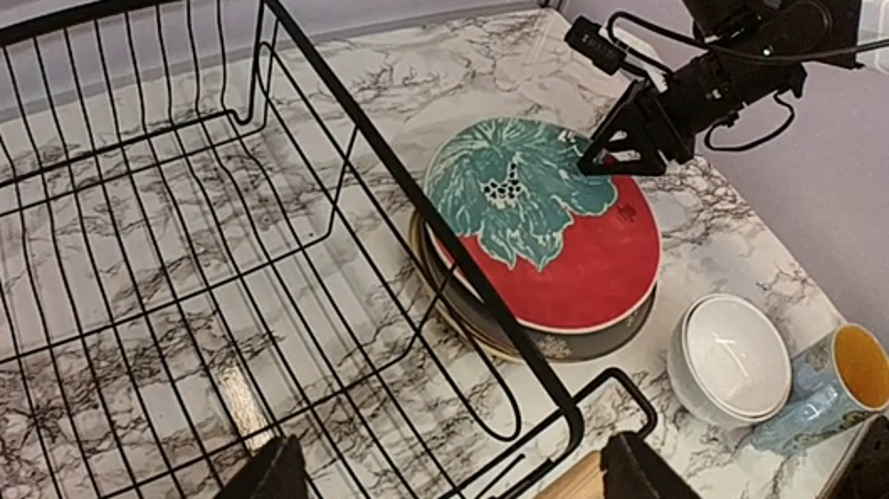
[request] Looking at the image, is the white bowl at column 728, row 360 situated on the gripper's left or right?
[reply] Confirmed: right.
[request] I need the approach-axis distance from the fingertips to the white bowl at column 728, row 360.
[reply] About 11 in along the axis.
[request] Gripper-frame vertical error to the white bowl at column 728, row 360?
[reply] Move the gripper 10 in down.
